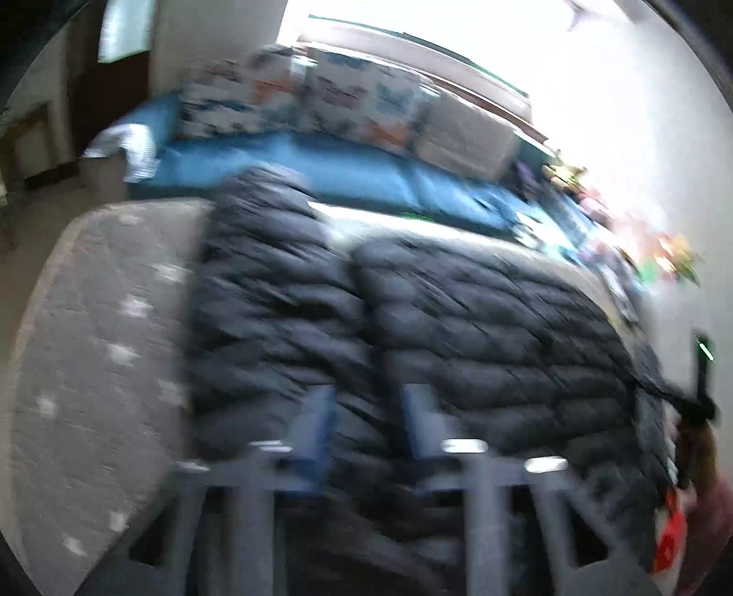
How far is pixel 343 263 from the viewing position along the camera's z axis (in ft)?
0.975

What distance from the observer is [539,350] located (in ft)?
0.905

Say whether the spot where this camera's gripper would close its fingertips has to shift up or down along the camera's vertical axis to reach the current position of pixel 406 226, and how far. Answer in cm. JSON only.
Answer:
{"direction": "up", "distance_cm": 16.0}

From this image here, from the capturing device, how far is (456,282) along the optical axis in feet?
0.952

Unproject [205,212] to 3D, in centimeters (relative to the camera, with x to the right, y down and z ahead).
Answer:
(-20.7, -12.9, 30.4)

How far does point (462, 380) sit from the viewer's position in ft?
0.721

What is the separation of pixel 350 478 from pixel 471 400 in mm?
117

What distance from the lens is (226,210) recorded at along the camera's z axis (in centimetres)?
30.0

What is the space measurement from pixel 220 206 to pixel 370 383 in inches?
11.07

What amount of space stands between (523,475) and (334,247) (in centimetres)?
29.7

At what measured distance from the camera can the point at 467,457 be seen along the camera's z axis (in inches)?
2.59

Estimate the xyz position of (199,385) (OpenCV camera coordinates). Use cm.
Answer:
(-12.6, 5.5, 18.1)

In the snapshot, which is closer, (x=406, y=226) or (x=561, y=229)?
(x=406, y=226)

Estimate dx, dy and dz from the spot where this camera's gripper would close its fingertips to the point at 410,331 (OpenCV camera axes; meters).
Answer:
(0.037, -0.020, 0.106)

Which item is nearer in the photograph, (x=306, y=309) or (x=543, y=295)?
(x=306, y=309)

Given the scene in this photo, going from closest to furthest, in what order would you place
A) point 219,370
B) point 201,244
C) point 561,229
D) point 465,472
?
point 465,472 < point 219,370 < point 201,244 < point 561,229

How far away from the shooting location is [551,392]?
0.246m

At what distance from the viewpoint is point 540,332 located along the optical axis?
0.290m

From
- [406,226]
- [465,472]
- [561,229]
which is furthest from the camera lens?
[561,229]

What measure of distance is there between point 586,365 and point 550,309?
94mm

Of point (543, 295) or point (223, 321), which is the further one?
point (543, 295)

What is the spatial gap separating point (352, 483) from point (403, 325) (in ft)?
0.437

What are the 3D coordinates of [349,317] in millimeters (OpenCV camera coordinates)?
(-15, 3, 253)

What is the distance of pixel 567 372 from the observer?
0.269 meters

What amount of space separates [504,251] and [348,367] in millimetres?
367

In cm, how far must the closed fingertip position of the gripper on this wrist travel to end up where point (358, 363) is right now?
9.7

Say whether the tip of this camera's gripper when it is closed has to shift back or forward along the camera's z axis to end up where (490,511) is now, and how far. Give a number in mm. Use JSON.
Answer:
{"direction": "back", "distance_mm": 82}
